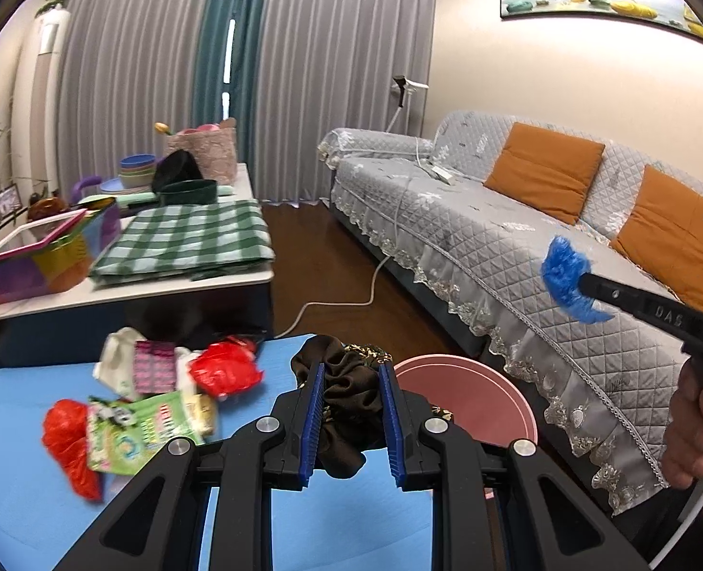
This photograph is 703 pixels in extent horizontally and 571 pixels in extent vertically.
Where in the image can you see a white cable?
(334, 304)

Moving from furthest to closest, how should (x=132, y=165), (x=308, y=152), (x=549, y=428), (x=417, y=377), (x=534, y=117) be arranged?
(x=308, y=152) → (x=534, y=117) → (x=132, y=165) → (x=549, y=428) → (x=417, y=377)

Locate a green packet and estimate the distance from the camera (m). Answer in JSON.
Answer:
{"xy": [148, 429], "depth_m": 0.217}

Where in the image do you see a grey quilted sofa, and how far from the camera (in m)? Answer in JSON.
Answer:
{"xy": [473, 232], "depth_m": 0.706}

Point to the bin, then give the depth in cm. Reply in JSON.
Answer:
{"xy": [478, 400], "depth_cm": 44.2}

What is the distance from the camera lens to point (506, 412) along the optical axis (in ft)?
1.284

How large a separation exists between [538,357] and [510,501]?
0.623 meters

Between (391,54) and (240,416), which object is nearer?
(240,416)

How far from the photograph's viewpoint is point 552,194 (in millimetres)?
923

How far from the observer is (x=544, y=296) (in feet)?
1.691

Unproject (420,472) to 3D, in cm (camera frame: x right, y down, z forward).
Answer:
(1.7, 4.5, 6.0)

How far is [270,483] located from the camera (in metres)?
0.060

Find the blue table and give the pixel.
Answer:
(28, 500)

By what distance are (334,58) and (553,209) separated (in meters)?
1.816

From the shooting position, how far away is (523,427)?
34.5 centimetres

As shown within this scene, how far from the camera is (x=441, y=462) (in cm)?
6.1

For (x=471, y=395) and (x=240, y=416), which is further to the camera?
(x=471, y=395)

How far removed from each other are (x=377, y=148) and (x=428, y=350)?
1.283 meters

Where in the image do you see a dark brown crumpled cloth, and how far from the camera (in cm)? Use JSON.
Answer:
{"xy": [351, 405], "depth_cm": 11.0}

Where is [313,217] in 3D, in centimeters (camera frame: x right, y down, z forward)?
(-24.9, -45.3, 190.5)

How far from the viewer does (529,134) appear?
1033mm

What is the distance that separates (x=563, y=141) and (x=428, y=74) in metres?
1.547

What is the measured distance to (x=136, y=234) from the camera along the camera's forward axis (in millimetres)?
385
